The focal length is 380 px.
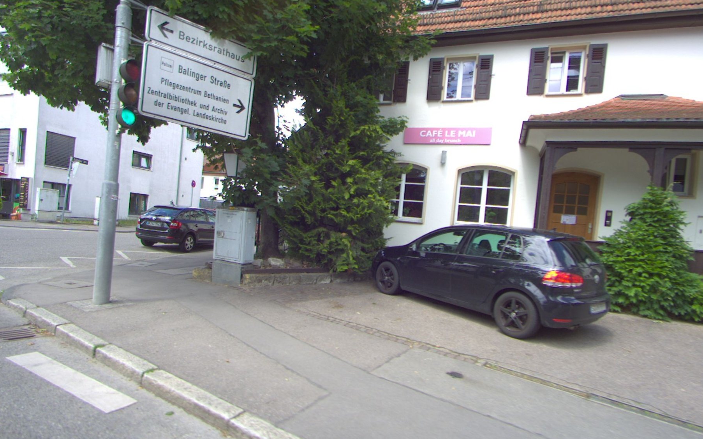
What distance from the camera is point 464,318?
6.08 m

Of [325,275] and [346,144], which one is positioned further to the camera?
[325,275]

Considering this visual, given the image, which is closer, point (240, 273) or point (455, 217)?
point (240, 273)

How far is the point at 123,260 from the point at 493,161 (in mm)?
9772

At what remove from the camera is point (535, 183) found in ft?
30.4

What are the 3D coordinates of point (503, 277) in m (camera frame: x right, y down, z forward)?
(2.14, 0.79, 5.42)

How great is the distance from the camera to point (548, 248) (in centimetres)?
518

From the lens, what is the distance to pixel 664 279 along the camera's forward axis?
6733 mm

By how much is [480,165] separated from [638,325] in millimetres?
4760

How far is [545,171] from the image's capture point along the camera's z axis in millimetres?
9144

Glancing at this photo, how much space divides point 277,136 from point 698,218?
354 inches

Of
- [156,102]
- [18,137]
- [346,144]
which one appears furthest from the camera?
[18,137]

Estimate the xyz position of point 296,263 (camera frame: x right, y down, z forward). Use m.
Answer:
(-1.13, 0.86, 7.81)

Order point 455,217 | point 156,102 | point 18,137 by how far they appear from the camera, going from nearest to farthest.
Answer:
point 156,102
point 455,217
point 18,137

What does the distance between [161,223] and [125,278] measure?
17.5 ft

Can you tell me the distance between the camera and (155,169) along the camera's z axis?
25.1 m

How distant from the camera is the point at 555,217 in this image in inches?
367

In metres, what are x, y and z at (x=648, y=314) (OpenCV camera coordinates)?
(5.25, 1.62, 6.80)

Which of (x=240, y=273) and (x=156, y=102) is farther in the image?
(x=240, y=273)

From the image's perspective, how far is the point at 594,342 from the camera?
5.40 meters

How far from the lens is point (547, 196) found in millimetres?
7891

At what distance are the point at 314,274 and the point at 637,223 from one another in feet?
20.3

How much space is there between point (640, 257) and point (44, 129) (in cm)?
2375
